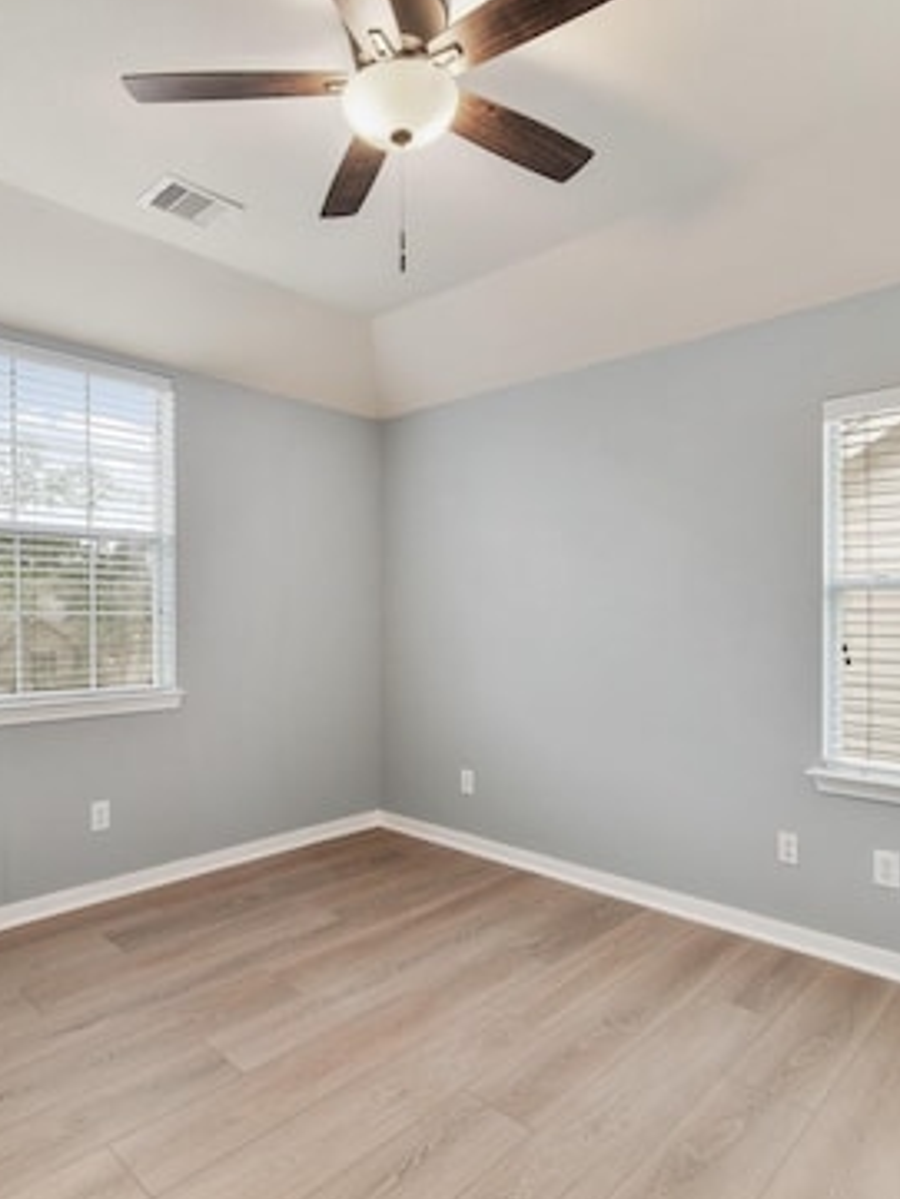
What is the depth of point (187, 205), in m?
2.74
